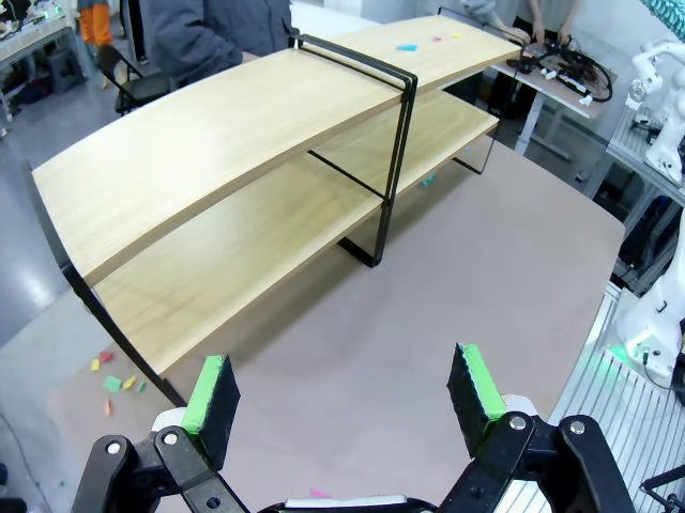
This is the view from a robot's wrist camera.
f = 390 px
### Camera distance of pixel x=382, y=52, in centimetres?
51.2 cm

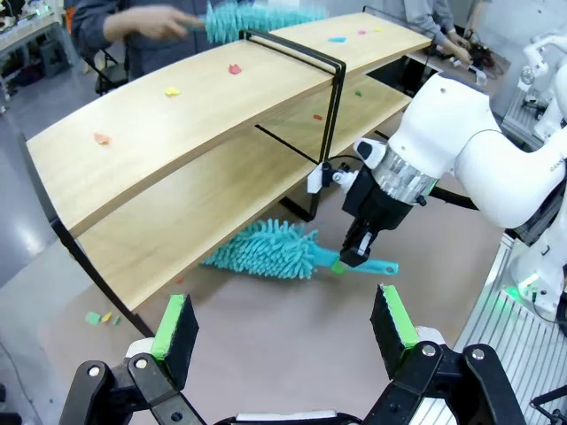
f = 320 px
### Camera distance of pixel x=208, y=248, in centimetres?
45.2 cm

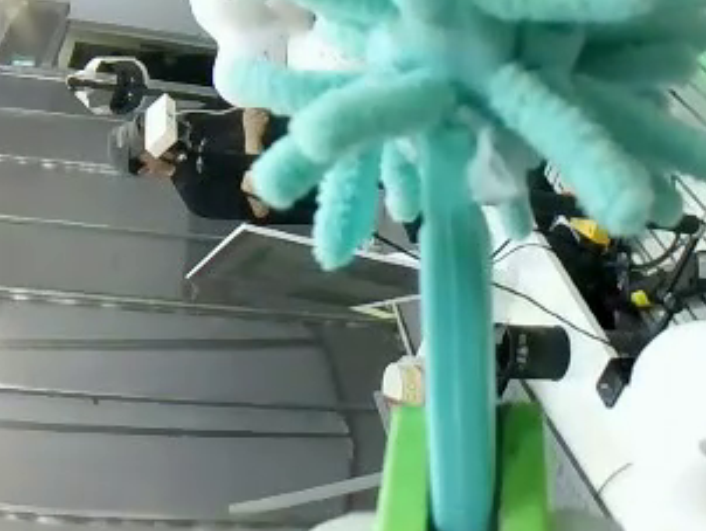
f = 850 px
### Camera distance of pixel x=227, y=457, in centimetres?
369.2 cm

